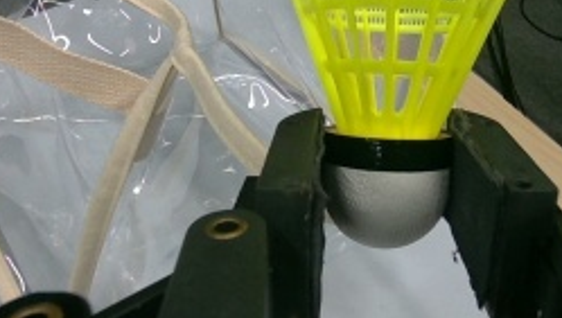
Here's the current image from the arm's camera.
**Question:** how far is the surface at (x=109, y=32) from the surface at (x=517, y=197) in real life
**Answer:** 41.7 cm

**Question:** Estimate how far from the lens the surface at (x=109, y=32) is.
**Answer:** 42.7 cm

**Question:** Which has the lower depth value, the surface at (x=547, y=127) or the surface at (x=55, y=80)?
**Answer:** the surface at (x=55, y=80)

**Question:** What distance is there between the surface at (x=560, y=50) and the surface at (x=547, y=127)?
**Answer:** 32.1 cm

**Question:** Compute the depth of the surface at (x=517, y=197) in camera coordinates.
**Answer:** 6.7 cm

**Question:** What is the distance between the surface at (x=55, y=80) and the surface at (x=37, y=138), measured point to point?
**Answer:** 15.4 cm

